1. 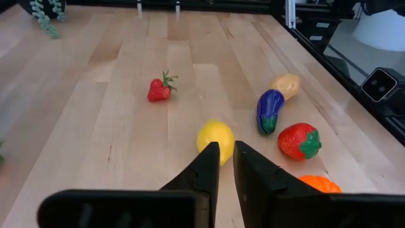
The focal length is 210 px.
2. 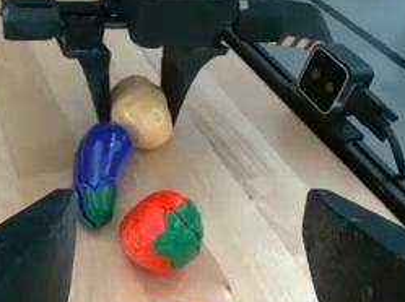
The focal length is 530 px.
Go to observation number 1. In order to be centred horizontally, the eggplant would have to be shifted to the left.
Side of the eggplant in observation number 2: left.
